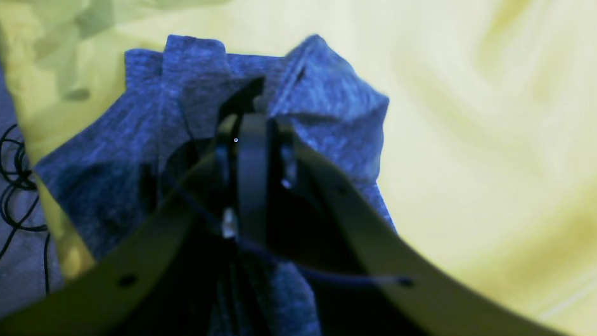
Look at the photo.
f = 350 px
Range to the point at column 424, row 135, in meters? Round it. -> Approximately 0.19 meters
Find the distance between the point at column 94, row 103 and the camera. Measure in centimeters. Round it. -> Approximately 17 centimeters
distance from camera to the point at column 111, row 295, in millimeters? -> Approximately 52 millimeters
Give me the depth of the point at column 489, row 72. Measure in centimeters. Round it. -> Approximately 20 centimeters
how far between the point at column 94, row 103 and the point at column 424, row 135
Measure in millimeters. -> Approximately 172 millimeters
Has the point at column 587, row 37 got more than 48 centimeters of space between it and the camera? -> No
